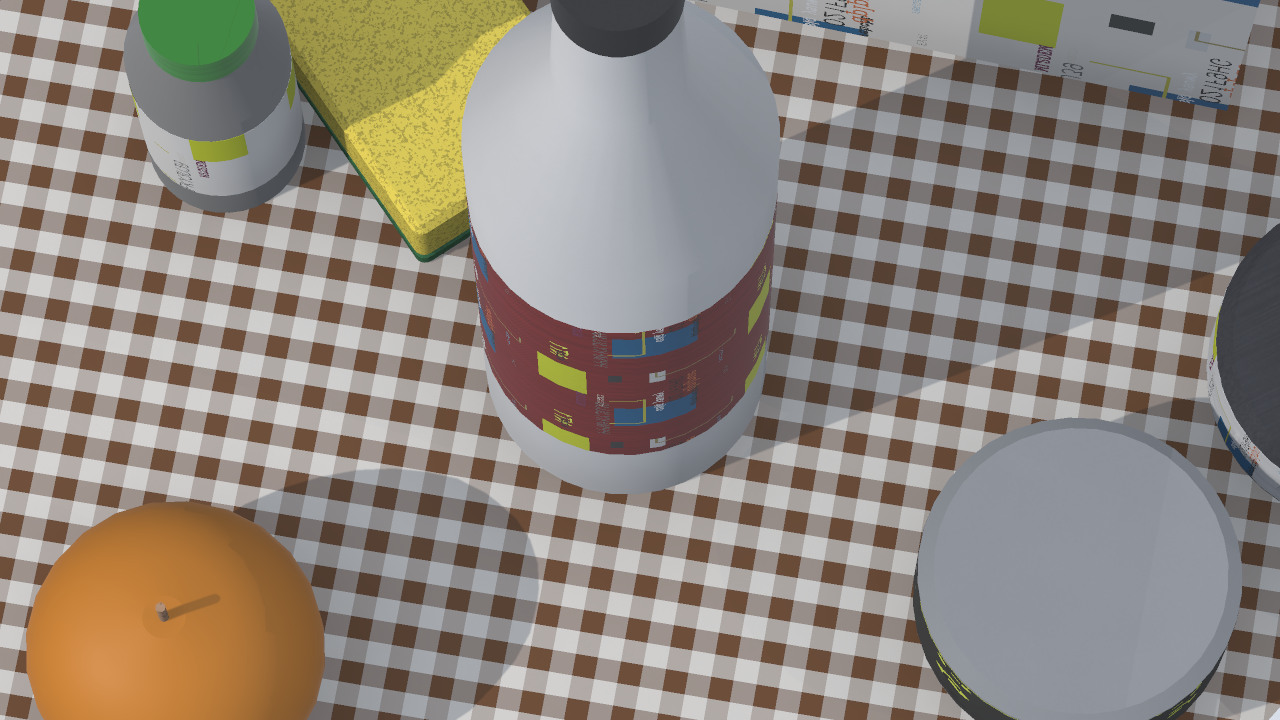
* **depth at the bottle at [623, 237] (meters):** 1.27
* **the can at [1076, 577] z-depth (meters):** 1.42
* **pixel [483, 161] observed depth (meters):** 1.28
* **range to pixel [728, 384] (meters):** 1.40
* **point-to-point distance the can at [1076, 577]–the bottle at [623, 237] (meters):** 0.21
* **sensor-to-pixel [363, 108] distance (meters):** 1.46
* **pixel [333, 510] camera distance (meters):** 1.46
